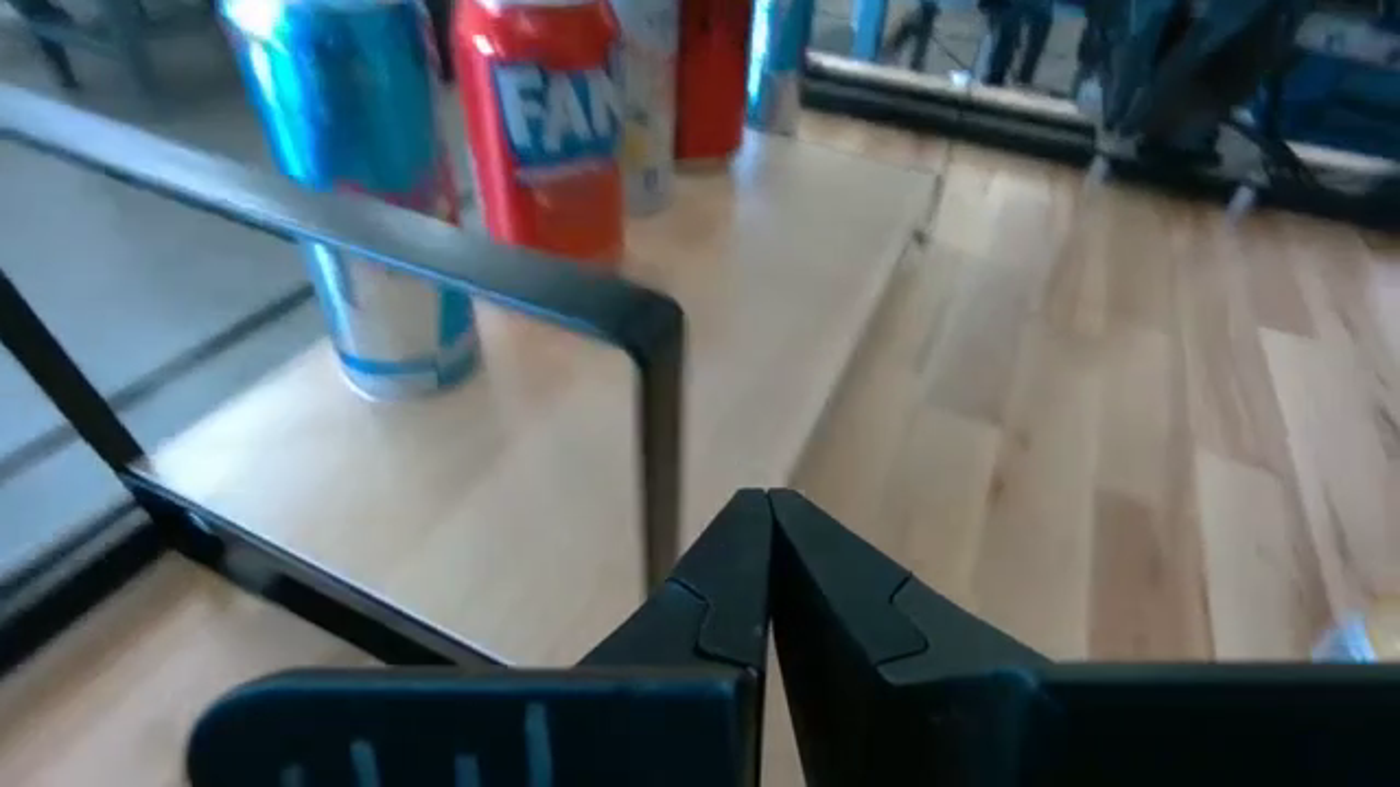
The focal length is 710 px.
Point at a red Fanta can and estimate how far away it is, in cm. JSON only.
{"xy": [537, 47], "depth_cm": 25.1}
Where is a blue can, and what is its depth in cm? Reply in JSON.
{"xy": [779, 68], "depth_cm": 54.6}
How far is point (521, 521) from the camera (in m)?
0.23
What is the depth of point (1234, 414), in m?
0.36
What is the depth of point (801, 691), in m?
0.08
